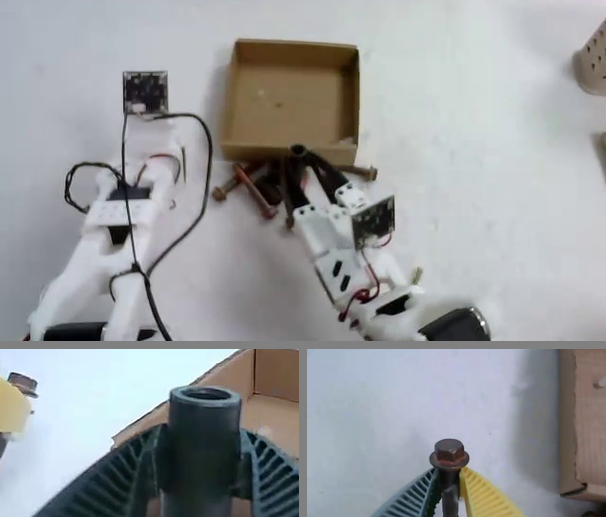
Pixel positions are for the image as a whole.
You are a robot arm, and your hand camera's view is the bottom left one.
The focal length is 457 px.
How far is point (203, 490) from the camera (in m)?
0.121
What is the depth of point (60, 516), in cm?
9.0
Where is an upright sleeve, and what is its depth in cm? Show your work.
Position in the image: (201, 468)
Endpoints: (168, 460), (238, 465)
Size in the image = sqrt((238 - 168)**2 + (465 - 460)**2) = 70 px
Actual size ~ 1.9 cm
Depth = focal length * actual size / size in the image = 457 * 1.9 / 70 = 12.4 cm
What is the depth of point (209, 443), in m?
0.118
